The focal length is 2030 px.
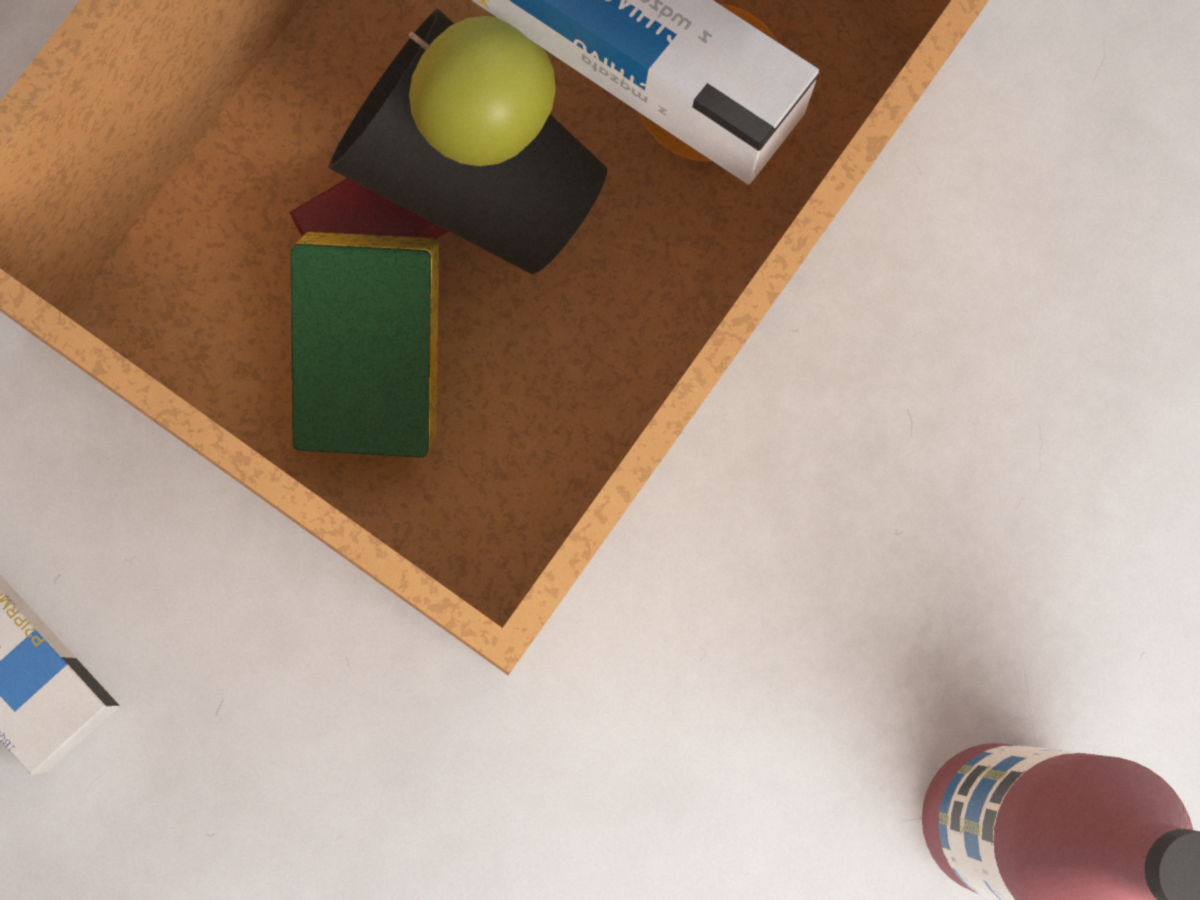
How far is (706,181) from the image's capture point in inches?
41.31

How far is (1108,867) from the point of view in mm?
781

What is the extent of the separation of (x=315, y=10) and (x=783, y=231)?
10.53 inches

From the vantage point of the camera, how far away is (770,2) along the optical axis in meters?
1.062

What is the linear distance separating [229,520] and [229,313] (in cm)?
10.5

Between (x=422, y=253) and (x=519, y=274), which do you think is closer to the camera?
(x=422, y=253)

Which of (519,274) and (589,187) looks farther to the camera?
(519,274)

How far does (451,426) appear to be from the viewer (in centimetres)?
102.8

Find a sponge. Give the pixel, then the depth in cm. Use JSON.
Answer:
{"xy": [364, 344], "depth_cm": 97.5}

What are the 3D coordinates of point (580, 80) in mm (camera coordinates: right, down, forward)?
(-10, -191, 1052)

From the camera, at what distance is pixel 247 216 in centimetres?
103.6

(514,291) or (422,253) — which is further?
(514,291)

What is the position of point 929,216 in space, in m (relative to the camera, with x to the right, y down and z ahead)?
(0.171, -0.121, 1.056)

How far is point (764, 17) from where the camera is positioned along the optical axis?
41.76 inches

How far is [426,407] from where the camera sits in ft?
3.224

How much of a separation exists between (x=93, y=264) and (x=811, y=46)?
38.5cm

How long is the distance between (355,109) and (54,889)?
0.418 m

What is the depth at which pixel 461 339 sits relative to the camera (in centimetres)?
103.4
